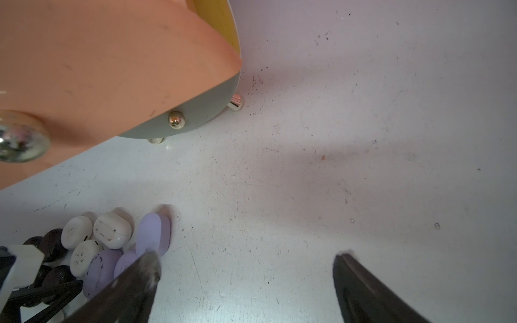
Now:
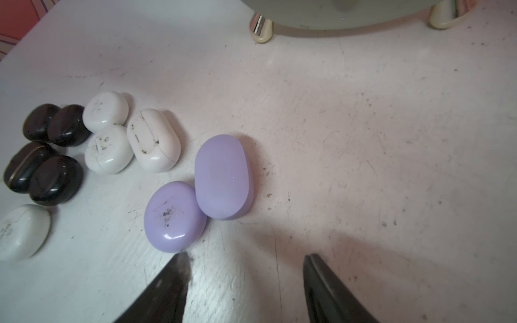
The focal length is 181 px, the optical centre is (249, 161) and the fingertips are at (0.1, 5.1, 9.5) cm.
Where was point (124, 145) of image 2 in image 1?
[94, 250]
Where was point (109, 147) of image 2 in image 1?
[85, 259]
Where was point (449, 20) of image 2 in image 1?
[237, 107]
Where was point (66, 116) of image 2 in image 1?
[49, 242]
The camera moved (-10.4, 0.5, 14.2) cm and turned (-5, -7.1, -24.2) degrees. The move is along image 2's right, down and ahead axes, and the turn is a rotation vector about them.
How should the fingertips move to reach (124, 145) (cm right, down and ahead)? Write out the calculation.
Match in image 1: (94, 250)
Lens distortion: small, but non-square pixels can throw off triangulation
Estimated depth ≈ 17.3 cm
Right of the camera = (x − centre x) × depth ÷ focal length = (124 − 249) × 17.3 ÷ 181 = -11.9 cm
Down from the camera = (y − centre y) × depth ÷ focal length = (145 − 161) × 17.3 ÷ 181 = -1.5 cm
Offset = (right, down, depth) − fingertips = (-11.9, -1.5, 17.3) − (0.1, 5.1, 9.5) = (-12.0, -6.6, 7.8) cm
Between the fingers? no
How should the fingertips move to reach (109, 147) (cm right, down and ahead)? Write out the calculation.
Match in image 1: (85, 259)
Lens distortion: small, but non-square pixels can throw off triangulation
Estimated depth ≈ 17.1 cm
Right of the camera = (x − centre x) × depth ÷ focal length = (109 − 249) × 17.1 ÷ 181 = -13.2 cm
Down from the camera = (y − centre y) × depth ÷ focal length = (147 − 161) × 17.1 ÷ 181 = -1.3 cm
Offset = (right, down, depth) − fingertips = (-13.2, -1.3, 17.1) − (0.1, 5.1, 9.5) = (-13.3, -6.4, 7.6) cm
Between the fingers? no
